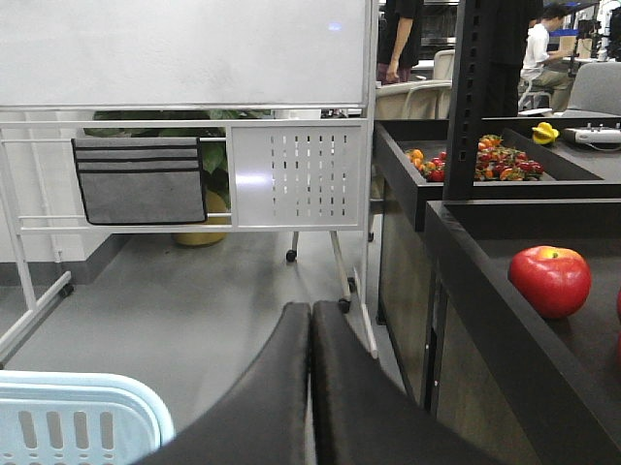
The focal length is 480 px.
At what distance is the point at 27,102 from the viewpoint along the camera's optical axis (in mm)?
1499

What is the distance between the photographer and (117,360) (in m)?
1.56

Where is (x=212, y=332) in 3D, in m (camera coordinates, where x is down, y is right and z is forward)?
(0.402, -0.333, 1.687)

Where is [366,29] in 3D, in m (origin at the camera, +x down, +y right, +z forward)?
(-0.545, 0.167, 1.389)

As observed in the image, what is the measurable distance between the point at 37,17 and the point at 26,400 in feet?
4.77

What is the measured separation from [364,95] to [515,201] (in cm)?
70.7

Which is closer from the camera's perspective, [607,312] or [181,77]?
[607,312]

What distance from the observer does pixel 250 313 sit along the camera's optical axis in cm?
180.0

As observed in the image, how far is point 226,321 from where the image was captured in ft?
5.77

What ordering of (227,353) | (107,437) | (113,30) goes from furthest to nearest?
(227,353), (113,30), (107,437)

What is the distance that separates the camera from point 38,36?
1.44m

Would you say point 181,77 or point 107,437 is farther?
point 181,77

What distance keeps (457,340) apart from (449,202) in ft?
0.89

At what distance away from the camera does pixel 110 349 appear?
5.302 ft

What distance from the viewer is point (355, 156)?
152.4cm

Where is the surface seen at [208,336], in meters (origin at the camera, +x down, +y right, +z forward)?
(0.411, -0.346, 1.669)

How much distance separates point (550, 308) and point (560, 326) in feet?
0.09

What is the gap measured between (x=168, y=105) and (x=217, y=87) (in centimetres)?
16.8

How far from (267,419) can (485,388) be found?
84.2 cm

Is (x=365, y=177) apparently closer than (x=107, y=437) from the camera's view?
No

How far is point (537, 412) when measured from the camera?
0.50m

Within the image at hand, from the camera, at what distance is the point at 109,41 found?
4.714 feet

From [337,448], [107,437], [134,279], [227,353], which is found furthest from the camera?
[134,279]
